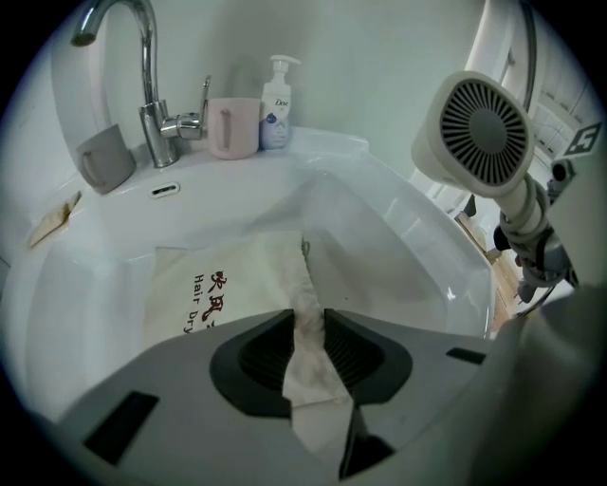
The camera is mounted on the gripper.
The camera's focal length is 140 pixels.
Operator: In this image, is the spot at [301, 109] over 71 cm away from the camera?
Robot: no
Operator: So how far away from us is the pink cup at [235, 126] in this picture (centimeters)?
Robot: 15.8 cm or so.
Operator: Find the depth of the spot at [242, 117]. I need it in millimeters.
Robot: 153 mm from the camera.
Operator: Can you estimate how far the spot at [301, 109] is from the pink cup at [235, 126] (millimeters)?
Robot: Straight line: 279 mm.
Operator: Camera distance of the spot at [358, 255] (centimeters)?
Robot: 23.6 cm from the camera.
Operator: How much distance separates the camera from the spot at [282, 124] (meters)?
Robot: Its depth is about 0.213 m.
